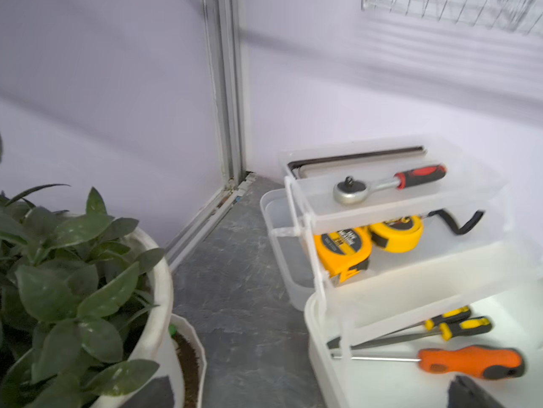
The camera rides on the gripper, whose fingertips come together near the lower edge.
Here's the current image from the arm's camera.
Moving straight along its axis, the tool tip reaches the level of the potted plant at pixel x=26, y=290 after 22 millimeters.
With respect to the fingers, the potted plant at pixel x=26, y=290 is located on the left.
